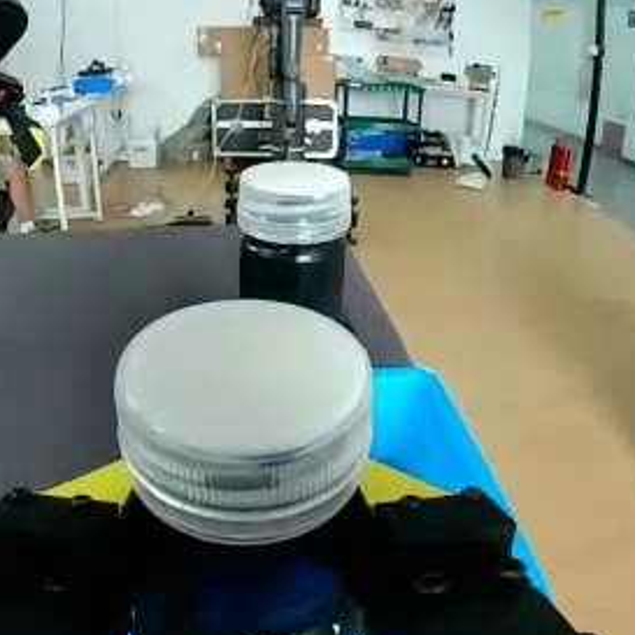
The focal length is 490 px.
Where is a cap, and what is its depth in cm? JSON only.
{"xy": [291, 201], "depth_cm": 16.1}
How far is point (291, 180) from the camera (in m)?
0.168
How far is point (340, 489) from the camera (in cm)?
7.7
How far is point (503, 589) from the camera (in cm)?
6.2
